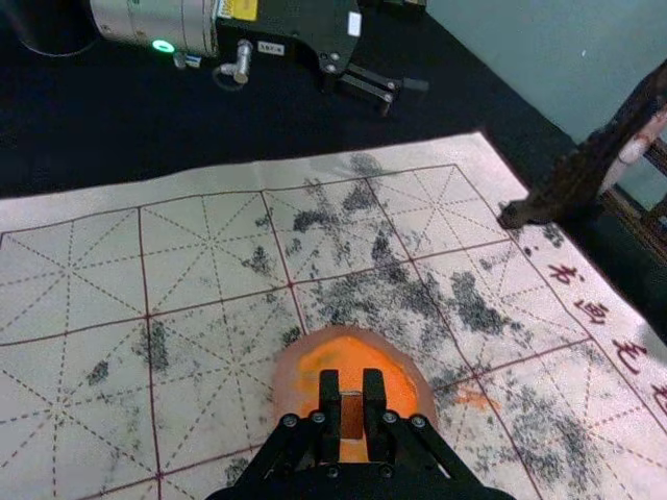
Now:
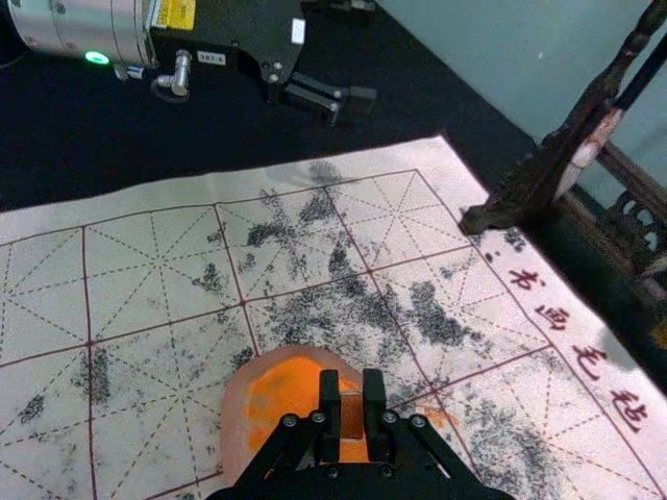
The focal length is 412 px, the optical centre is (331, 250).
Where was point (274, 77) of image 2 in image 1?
[331, 67]
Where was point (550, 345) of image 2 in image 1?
[590, 338]
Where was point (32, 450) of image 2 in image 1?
[100, 410]
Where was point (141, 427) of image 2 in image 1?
[198, 395]
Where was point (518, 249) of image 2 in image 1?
[557, 244]
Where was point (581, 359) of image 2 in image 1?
[620, 353]
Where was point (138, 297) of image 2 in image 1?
[191, 275]
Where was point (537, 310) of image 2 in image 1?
[576, 304]
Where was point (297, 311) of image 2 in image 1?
[342, 295]
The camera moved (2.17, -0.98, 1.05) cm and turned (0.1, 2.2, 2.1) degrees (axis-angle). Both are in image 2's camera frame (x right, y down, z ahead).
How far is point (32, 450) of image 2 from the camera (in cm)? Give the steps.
Same point in image 1: (100, 410)
Lens distortion: small
Corrected for the turn = (100, 410) rotated by (-0.1, -2.2, -2.1) degrees = (85, 423)
Shift in x = 85 - 32 = 53 px
Pixels from centre = 85 - 331 = -246 px
Depth = (focal length * move right - pixels from centre * move ahead) / shift = (412 * 2.17 - (-246) * 1.05) / 53 = (894.04 - (-258.3)) / 53 = 1152.34 / 53 = 21.7 cm
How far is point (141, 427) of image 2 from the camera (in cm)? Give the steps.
Same point in image 1: (198, 395)
Lens distortion: small
Corrected for the turn = (198, 395) rotated by (-0.1, -2.2, -2.1) degrees = (186, 403)
Shift in x = 186 - 141 = 45 px
Pixels from centre = 186 - 331 = -145 px
Depth = (focal length * move right - pixels from centre * move ahead) / shift = (412 * 2.17 - (-145) * 1.05) / 45 = (894.04 - (-152.25)) / 45 = 1046.29 / 45 = 23.3 cm
